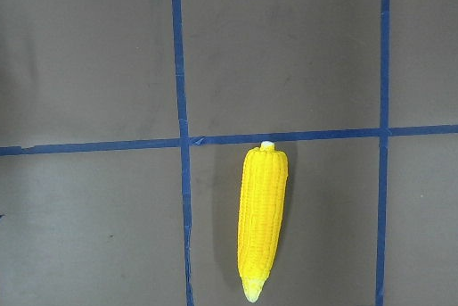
wondering how long the corn is
Roughly is fine.
=> About 191 mm.
What gripper opening do I need for the corn? Roughly is fine.
=> I'd put it at 50 mm.
Give me the depth of the corn. Roughly is fine.
=> Depth: 459 mm.
